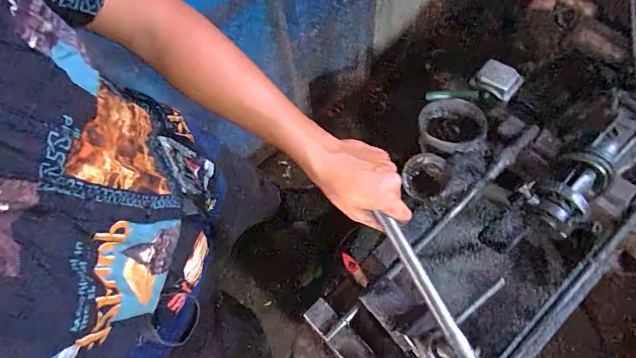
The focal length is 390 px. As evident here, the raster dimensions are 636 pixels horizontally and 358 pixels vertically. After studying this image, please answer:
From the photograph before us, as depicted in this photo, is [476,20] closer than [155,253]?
No

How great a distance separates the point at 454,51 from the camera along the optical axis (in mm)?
1443

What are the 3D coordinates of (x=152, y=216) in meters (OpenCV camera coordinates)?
(-0.161, 0.037, 0.380)

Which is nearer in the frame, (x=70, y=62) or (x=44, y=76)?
(x=44, y=76)

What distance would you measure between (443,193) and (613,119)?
292mm

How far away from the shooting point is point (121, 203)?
331 mm

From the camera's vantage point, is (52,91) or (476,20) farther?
(476,20)

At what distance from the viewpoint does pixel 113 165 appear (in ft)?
1.00

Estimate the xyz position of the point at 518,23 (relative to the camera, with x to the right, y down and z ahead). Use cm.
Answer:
(73.3, -56.8, 142.8)

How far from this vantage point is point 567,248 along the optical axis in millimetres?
669

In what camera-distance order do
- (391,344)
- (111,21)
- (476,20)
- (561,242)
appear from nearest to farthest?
(111,21)
(391,344)
(561,242)
(476,20)

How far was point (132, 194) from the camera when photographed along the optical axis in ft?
1.12

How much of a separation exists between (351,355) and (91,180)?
1.496 ft

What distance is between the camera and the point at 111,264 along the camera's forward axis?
1.100 ft

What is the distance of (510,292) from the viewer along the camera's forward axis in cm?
73.2

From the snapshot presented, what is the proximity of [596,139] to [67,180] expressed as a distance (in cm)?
72.1

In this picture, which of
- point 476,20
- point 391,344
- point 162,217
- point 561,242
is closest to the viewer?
point 162,217

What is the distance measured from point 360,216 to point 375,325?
226 mm

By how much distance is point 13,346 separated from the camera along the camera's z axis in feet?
0.76

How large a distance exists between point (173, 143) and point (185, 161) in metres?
0.03

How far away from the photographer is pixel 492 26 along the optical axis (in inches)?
55.51

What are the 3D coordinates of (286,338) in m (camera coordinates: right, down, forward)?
(-0.102, 0.512, 1.258)

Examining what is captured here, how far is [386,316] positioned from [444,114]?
42.8 cm
